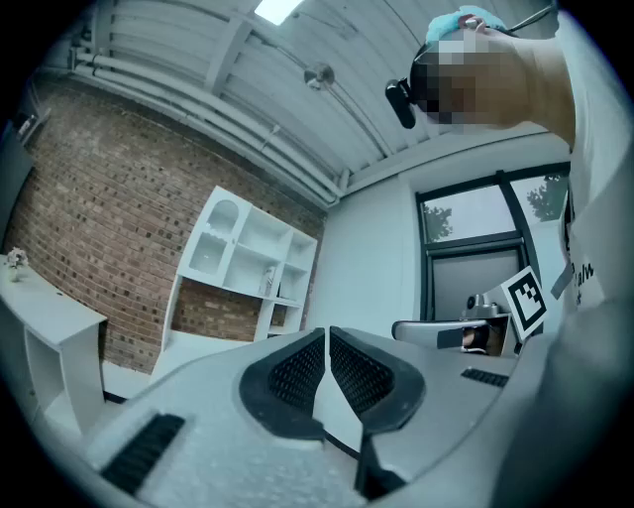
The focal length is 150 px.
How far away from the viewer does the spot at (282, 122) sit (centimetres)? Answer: It's about 125.5 centimetres away.
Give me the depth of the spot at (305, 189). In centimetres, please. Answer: Looks like 165.8 centimetres.
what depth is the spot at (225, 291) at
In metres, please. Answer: Estimated at 1.118 metres.
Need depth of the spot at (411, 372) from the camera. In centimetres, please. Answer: Maybe 4.8 centimetres.
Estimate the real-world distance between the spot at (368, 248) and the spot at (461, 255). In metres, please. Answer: Best guess: 0.842 metres.
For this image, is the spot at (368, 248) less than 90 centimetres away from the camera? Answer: No.
